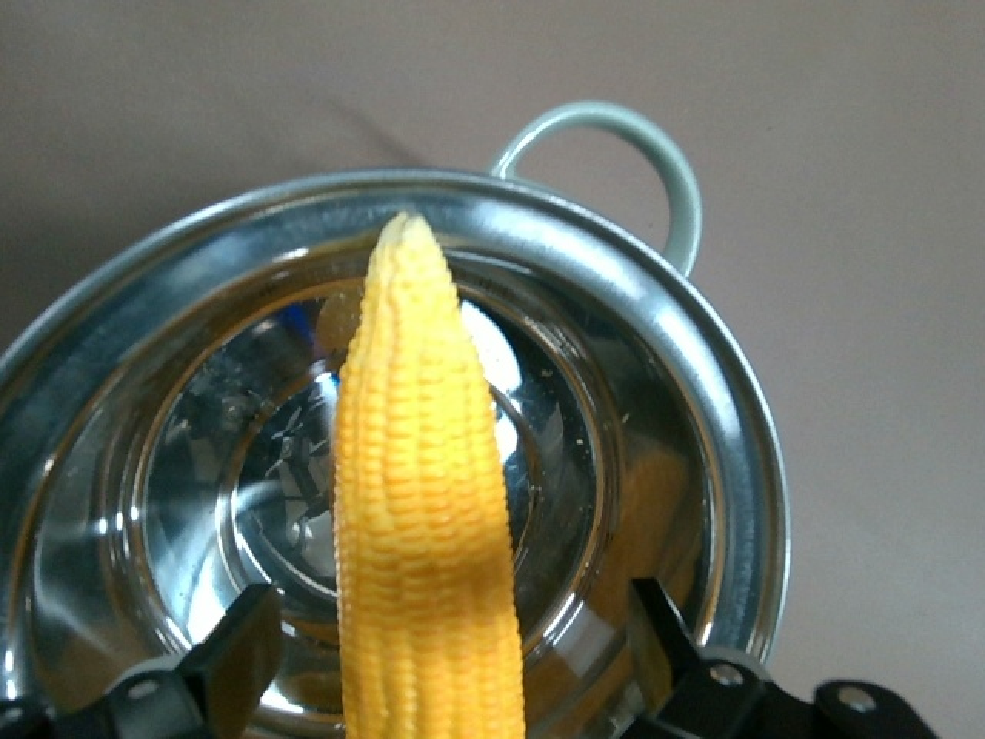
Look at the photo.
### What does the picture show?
A yellow corn cob is positioned over a shiny metal pan, with black gripper jaws on either side of it.

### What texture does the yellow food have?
Bumpy rows of kernels

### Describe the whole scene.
A round, shiny metal pan with a pale green loop handle sits on a plain greyish-brown surface. A yellow ear of corn is seen in front of its reflective interior, pointing towards the top of the view. Two black gripper jaws reach in from the bottom left and bottom right.

